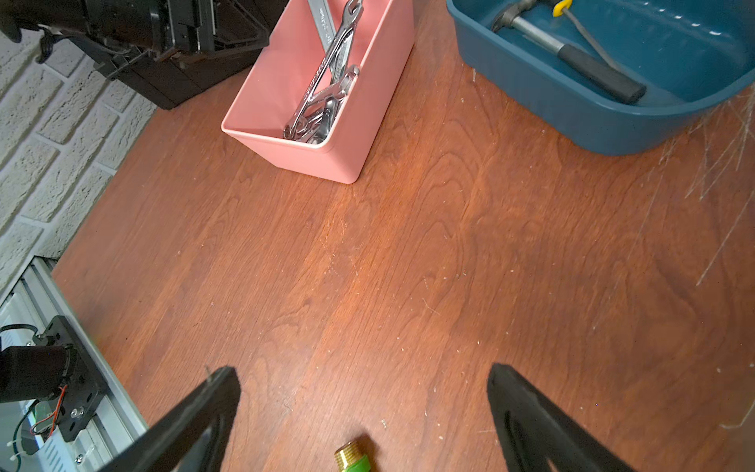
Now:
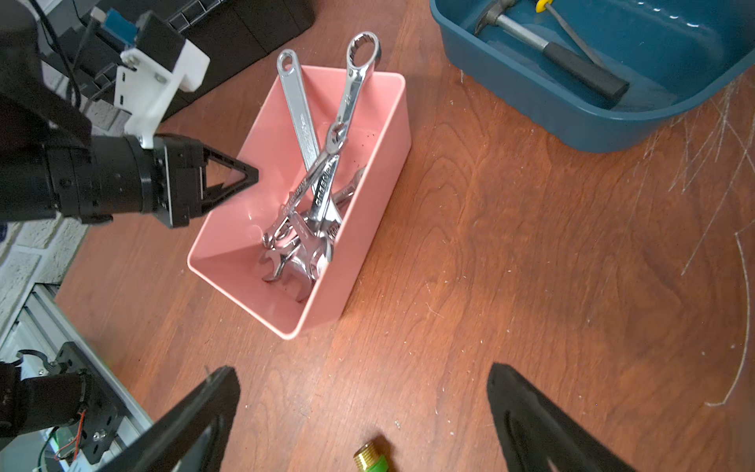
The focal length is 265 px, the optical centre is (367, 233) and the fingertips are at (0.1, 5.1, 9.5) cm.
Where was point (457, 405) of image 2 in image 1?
[449, 408]
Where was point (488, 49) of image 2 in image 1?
[502, 43]
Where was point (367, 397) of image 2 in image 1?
[354, 392]
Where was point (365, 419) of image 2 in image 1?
[350, 415]
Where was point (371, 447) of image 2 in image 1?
[354, 445]
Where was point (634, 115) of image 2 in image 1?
[653, 110]
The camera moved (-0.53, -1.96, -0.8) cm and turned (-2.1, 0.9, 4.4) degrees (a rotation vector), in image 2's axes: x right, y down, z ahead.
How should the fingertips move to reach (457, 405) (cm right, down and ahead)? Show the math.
In image 1: (449, 408)
Lens distortion: small
With the camera's turn undone = (449, 408) rotated by (2.1, -0.9, -4.4) degrees = (455, 387)
Shift in y = 387 - 405 = -18 px
Pixels from centre = 387 - 233 = 154 px
Depth = (focal length * move down - pixels from centre * move ahead) / shift = (265 * (-1.96) - 154 * (-0.8)) / (-18) = (-519.4 - (-123.2)) / (-18) = -396.2 / (-18) = 22.0 cm
Right of the camera ~ 7.5 cm
Down from the camera ~ 13.4 cm
Offset = (right, down, depth) - fingertips = (7.5, 13.4, 22.0) - (0.1, 5.1, 9.5) = (7.4, 8.3, 12.5) cm
Would the fingertips close on that exact spot? no
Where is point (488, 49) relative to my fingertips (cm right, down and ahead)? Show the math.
In image 1: (502, 43)
Lens distortion: small
With the camera's turn undone = (502, 43) rotated by (2.1, -0.9, -4.4) degrees = (485, 19)
Shift in y = 19 - 49 = -30 px
Pixels from centre = 19 - 233 = -214 px
Depth = (focal length * move down - pixels from centre * move ahead) / shift = (265 * (-1.96) - (-214) * (-0.8)) / (-30) = (-519.4 - 171.2) / (-30) = -690.6 / (-30) = 23.0 cm
Right of the camera ~ 10.6 cm
Down from the camera ~ -14.9 cm
Offset = (right, down, depth) - fingertips = (10.6, -14.9, 23.0) - (0.1, 5.1, 9.5) = (10.5, -20.0, 13.5) cm
Would the fingertips close on that exact spot? no
